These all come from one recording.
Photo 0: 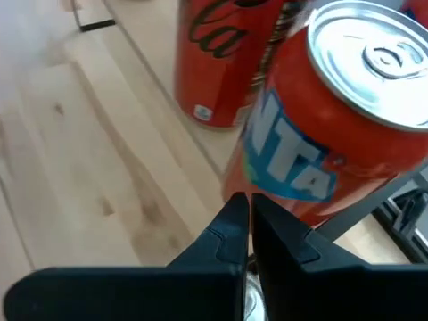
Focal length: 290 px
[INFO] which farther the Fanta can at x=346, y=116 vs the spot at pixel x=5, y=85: spot at pixel x=5, y=85
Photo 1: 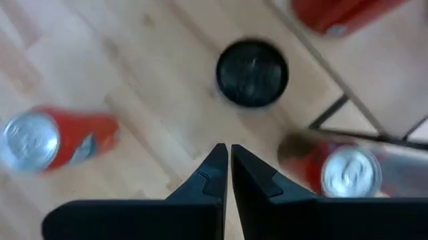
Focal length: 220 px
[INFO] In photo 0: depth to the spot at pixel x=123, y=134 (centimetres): 36.3
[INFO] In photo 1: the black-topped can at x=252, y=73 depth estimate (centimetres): 16.1
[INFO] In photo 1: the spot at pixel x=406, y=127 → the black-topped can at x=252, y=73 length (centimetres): 12.7
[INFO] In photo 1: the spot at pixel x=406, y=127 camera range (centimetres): 16.6
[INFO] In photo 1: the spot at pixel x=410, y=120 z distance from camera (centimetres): 16.6
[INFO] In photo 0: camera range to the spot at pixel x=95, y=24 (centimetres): 44.0
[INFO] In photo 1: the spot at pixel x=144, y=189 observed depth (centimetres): 31.6
